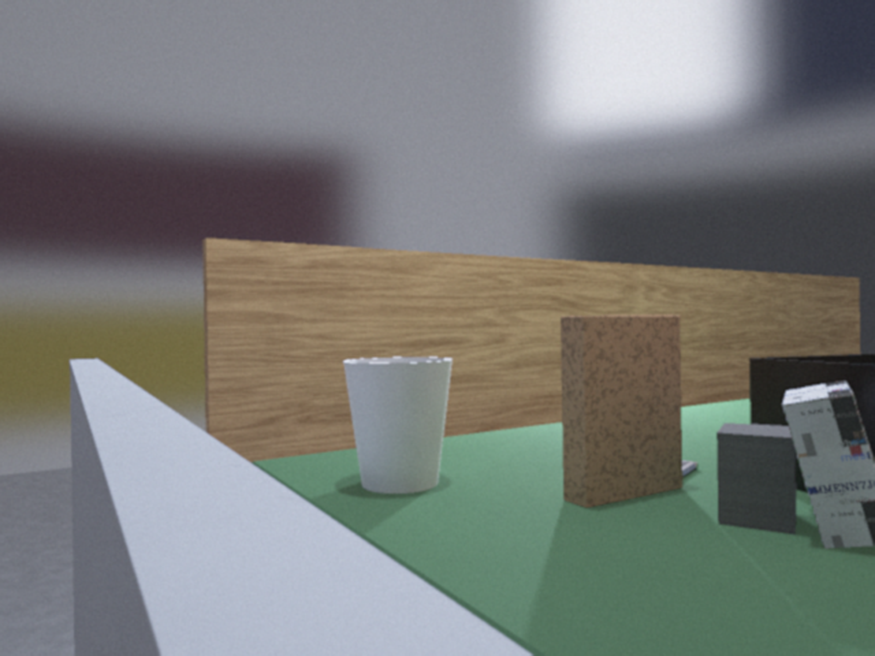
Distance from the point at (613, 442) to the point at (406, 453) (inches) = 6
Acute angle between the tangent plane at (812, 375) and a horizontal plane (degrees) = 90
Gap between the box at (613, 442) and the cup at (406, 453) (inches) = 3
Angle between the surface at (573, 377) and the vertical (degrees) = 0
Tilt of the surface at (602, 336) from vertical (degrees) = 0
